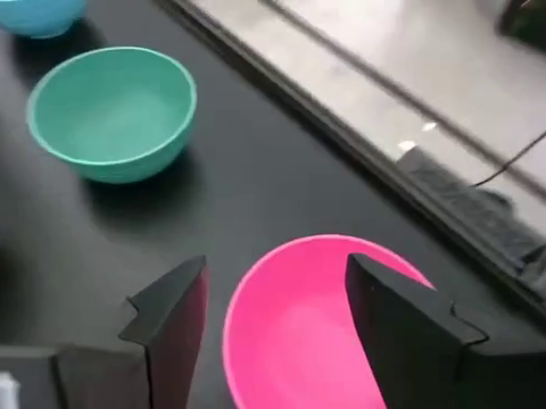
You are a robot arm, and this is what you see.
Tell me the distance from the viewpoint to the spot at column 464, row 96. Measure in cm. 174.5
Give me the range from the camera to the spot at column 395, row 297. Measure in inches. 3.2
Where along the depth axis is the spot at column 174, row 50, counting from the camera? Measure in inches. 18.5
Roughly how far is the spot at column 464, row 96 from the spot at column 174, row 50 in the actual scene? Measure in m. 1.641
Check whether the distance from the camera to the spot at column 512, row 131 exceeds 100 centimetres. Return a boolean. True
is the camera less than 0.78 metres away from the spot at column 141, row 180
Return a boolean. True
